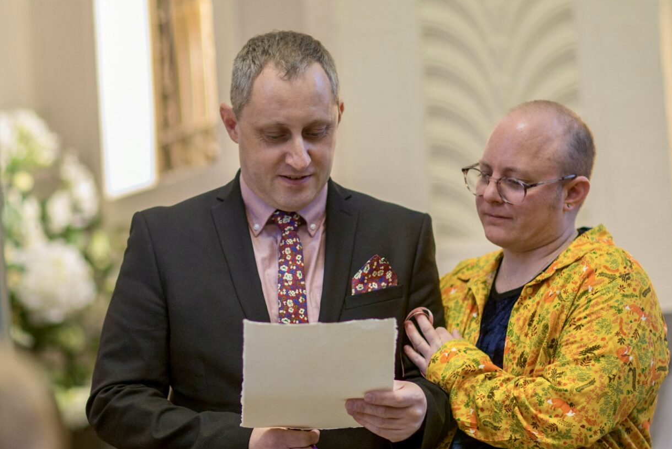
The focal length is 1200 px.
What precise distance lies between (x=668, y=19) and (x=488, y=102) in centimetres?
74

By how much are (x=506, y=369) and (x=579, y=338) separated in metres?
0.18

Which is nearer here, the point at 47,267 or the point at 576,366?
the point at 576,366

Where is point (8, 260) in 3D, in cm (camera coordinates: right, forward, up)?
(-137, 494, -15)

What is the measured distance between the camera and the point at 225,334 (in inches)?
98.4

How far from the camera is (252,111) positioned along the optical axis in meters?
2.55

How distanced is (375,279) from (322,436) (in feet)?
1.17

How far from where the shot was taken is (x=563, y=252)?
2.56 m

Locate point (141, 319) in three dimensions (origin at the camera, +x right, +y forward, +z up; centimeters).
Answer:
(-41, 252, -20)

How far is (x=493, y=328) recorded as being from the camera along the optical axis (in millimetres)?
2568

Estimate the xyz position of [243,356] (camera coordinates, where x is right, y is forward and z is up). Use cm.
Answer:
(-17, 219, -24)

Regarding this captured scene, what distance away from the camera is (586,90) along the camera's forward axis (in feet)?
14.9

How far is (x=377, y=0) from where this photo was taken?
4.40m

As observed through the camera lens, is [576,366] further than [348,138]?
No

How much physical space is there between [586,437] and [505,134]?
0.68 m

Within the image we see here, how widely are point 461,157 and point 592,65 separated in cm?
60

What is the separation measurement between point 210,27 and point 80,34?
1.04 metres

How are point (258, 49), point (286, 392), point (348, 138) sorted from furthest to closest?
point (348, 138) > point (258, 49) > point (286, 392)

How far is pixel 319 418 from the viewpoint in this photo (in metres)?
2.21

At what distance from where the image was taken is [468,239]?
4.51 m

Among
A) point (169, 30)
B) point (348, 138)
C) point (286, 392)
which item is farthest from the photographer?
point (169, 30)

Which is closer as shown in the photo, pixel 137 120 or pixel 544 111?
pixel 544 111

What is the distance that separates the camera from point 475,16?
4.63 m
